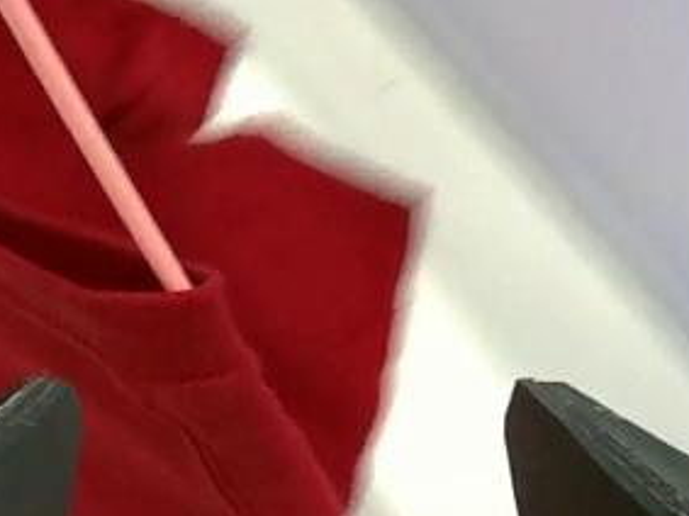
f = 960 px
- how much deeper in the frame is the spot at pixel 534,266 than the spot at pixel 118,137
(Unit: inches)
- 4.4 inches
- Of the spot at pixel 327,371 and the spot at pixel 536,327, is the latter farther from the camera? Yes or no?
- Yes
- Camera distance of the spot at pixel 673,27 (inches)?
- 23.0 inches
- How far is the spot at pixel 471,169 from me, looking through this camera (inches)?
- 25.1 inches
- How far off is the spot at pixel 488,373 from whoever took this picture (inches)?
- 22.4 inches
